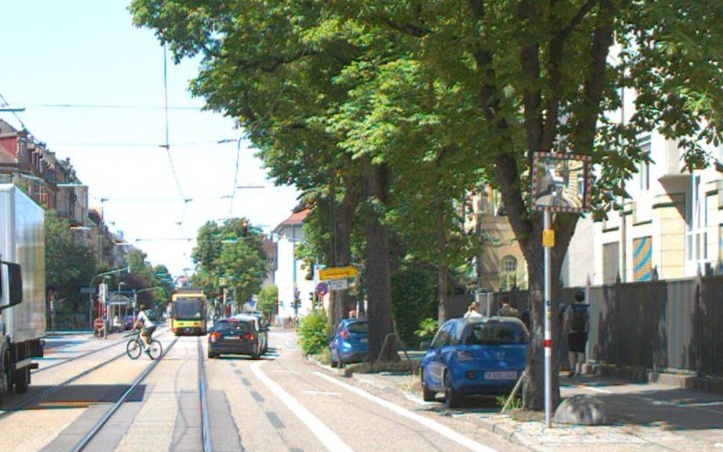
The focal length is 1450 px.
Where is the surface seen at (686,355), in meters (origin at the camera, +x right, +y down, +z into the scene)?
(6.08, 2.33, 27.90)

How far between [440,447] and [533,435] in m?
1.99

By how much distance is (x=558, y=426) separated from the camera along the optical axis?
19024 mm

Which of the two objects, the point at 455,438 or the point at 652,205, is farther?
the point at 652,205

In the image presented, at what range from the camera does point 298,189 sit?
196 feet

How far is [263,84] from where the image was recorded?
40.9 m

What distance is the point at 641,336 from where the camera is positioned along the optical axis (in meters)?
30.7

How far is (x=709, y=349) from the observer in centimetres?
2667

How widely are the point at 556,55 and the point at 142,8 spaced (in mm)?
18088

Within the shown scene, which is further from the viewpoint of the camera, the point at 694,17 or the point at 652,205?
the point at 652,205

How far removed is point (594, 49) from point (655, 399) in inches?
224

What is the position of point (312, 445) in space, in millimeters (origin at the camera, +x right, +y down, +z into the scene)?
(-558, 2386, 16530)

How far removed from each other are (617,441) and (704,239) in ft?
96.9

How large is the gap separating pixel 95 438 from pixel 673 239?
33.3 m

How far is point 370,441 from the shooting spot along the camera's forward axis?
17.1m

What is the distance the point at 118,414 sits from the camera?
2126 centimetres

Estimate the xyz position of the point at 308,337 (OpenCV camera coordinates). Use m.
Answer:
(-2.19, 4.37, 59.80)

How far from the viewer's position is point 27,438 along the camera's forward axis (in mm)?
16980

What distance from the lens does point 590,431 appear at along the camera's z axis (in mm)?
18543

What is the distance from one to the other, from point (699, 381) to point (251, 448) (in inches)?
512
